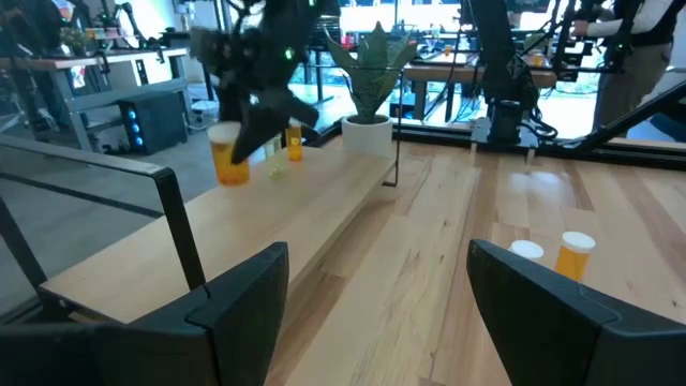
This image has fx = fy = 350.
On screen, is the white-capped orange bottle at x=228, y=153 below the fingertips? No.
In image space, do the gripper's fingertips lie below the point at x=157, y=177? Yes.
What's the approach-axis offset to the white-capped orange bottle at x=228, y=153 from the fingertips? Approx. 29.1 centimeters.
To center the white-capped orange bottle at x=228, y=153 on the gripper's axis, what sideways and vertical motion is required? Left by 14.6 centimeters / down by 3.4 centimeters.
